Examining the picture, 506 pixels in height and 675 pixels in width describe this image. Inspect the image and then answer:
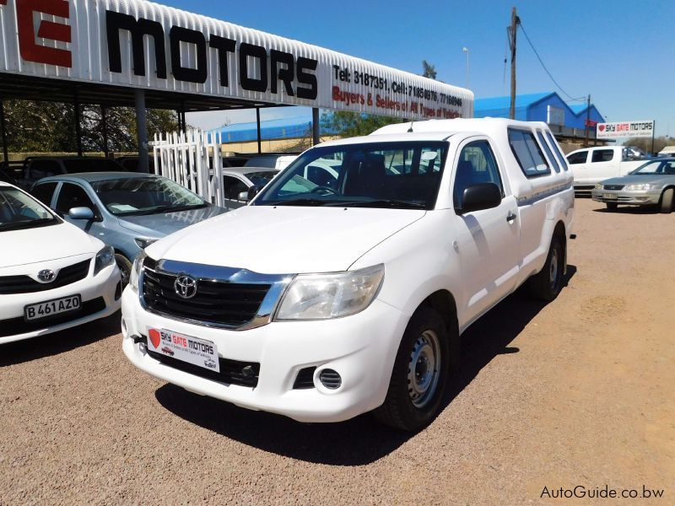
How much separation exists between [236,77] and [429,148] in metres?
9.93

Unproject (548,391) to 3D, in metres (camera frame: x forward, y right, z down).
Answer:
(3.60, 1.45, 0.95)

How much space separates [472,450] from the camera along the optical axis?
2.91m

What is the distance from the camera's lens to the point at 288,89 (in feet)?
46.6

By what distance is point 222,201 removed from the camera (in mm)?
9336

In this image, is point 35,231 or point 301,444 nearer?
point 301,444

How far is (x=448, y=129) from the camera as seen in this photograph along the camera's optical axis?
4.95 meters

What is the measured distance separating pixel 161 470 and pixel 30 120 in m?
32.0

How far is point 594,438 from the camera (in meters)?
2.99

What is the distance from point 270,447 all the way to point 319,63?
13734 mm

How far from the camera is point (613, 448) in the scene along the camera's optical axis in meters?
2.89

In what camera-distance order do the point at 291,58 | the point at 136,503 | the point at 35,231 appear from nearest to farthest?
the point at 136,503, the point at 35,231, the point at 291,58

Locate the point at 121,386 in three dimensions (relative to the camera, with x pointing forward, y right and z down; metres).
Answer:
(3.84, -1.59, 0.98)

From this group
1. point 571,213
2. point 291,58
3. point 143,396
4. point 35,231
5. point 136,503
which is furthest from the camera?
point 291,58

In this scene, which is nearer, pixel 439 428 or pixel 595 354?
pixel 439 428

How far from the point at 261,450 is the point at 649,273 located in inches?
244

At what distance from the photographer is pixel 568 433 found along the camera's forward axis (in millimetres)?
3061

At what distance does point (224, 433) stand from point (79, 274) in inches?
96.8

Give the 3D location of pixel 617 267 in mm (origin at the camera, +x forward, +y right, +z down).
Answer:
(7445, 3976, 210)

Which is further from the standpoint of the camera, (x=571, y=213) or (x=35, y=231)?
(x=571, y=213)

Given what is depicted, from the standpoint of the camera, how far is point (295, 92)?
1448cm

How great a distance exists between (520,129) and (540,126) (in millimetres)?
801

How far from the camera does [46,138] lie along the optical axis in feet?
98.0
